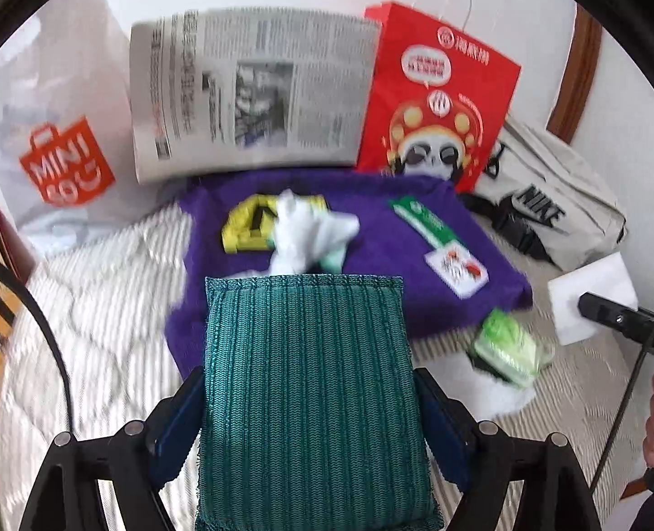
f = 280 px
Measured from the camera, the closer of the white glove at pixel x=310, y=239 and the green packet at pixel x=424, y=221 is the white glove.
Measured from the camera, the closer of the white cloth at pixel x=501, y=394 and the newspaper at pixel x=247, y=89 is the white cloth.
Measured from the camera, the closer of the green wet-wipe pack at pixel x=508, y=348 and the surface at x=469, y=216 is the green wet-wipe pack at pixel x=508, y=348.
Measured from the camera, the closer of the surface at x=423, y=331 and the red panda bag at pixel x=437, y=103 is the surface at x=423, y=331.
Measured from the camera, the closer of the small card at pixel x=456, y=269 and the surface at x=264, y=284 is the surface at x=264, y=284.
